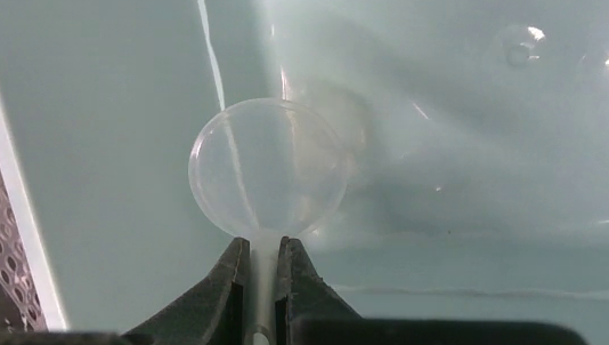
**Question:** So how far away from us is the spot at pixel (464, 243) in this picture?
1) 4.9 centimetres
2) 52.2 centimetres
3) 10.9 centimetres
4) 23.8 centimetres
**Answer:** 4

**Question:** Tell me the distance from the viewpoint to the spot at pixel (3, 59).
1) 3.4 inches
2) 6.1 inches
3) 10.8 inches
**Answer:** 2

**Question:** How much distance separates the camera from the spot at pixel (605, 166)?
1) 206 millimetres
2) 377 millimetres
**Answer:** 1

